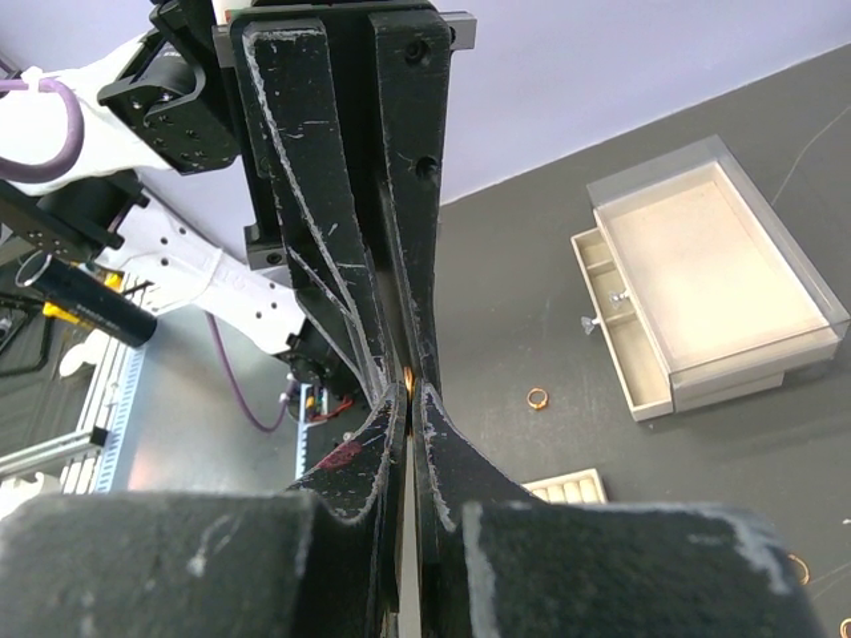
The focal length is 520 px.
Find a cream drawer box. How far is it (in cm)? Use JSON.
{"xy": [710, 302], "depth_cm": 48.6}
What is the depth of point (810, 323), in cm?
41.3
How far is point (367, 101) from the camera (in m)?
0.15
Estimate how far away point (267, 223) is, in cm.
20.0
